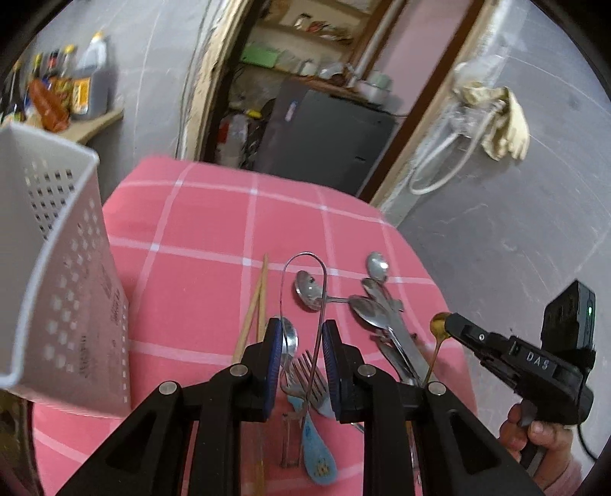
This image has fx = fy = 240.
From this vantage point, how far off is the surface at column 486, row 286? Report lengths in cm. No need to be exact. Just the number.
53
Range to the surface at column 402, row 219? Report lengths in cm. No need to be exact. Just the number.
91
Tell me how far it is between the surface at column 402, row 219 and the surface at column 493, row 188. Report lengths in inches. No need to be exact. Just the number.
17
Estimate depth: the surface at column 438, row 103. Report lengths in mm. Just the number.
547
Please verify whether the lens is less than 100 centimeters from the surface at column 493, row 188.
yes
